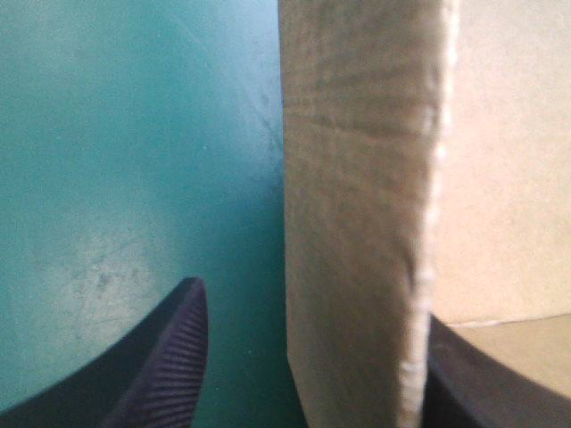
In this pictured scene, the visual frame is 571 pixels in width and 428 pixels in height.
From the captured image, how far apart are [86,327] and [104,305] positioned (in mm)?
16

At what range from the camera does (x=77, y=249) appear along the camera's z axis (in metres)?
0.25

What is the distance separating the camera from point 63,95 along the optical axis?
24.8 centimetres

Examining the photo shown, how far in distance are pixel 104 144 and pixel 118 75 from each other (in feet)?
0.13

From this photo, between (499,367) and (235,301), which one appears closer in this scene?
(499,367)

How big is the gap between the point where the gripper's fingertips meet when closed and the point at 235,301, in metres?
0.13

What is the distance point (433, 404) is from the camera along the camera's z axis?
72mm

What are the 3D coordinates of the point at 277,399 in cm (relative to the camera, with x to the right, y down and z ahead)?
(-0.3, 11.6, 24.9)

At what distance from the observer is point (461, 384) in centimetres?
6.8

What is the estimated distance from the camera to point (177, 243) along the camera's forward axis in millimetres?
249

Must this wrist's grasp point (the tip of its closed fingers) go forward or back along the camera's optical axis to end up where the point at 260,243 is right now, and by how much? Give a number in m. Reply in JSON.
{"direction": "forward", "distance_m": 0.126}

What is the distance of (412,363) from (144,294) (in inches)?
8.14

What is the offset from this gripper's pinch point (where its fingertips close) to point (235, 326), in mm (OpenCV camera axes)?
(-28, 44, 128)

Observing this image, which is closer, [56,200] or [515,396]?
[515,396]

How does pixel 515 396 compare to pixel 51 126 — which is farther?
pixel 51 126

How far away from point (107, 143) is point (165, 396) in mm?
194

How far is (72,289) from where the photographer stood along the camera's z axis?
0.826ft

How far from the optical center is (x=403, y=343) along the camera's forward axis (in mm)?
71

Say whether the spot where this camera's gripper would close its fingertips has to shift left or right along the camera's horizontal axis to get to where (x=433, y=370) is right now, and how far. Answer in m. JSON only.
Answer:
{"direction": "right", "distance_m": 0.023}

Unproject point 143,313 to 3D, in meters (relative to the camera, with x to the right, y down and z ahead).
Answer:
(-0.078, 0.069, 0.251)

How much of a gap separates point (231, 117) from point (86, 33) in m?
0.09

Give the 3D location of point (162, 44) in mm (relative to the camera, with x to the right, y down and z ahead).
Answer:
(-66, -82, 245)

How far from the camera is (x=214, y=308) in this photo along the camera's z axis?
0.816ft

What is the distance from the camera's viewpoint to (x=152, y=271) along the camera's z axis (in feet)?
0.82

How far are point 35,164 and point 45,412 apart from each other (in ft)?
0.72
